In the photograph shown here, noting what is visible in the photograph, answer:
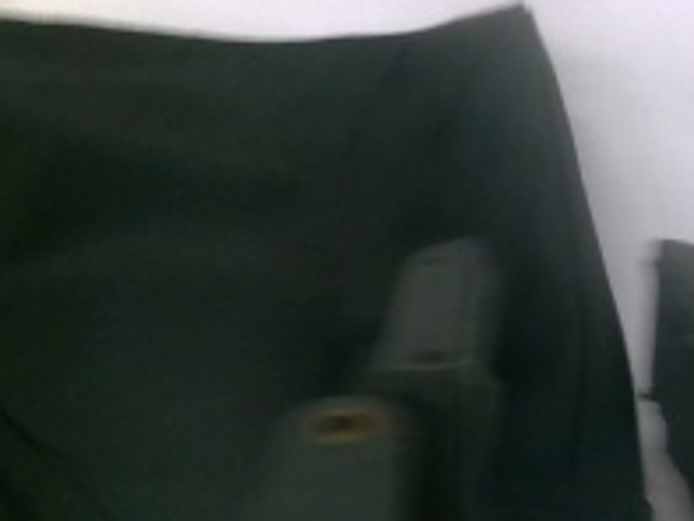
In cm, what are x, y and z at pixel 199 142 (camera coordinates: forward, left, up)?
(17.4, 3.1, 2.6)

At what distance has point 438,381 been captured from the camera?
0.244ft

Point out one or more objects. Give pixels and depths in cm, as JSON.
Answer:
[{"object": "cloth", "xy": [191, 311], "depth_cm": 14.6}]

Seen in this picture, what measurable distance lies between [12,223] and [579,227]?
0.394ft

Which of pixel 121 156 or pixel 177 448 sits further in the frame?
pixel 121 156

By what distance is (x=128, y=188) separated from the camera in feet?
0.567

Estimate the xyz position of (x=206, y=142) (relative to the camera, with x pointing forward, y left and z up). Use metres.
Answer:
(0.174, 0.029, 0.025)

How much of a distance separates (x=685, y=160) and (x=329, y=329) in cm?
7.6

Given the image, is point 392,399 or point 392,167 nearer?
point 392,399

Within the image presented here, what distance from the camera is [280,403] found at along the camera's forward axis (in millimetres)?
126

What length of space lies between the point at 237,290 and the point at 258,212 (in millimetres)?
20

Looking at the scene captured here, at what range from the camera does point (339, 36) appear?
0.184 m

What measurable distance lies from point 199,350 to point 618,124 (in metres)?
0.092

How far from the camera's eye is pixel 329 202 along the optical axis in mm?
156

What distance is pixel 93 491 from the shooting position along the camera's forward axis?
122 mm

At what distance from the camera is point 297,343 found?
134mm

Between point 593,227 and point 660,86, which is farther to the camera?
point 660,86

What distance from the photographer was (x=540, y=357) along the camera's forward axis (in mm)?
111
